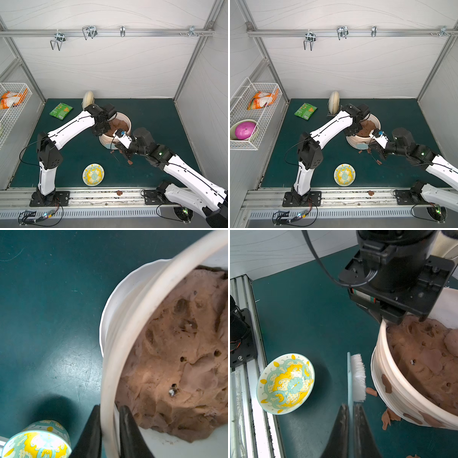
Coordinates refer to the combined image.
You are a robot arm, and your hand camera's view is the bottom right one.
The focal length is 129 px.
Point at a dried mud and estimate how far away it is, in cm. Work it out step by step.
Position in the image: (386, 383)
Endpoints: (383, 373), (390, 393)
Span in the image = √((390 − 383)² + (393 − 373)²) = 21 px
Real span ≈ 3.2 cm
Depth = focal length × real span ÷ span in the image = 129 × 3.2 ÷ 21 = 19.7 cm
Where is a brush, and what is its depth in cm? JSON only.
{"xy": [357, 377], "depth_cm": 10.3}
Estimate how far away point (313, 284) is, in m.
0.53
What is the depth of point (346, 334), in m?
0.40
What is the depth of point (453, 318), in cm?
25.2
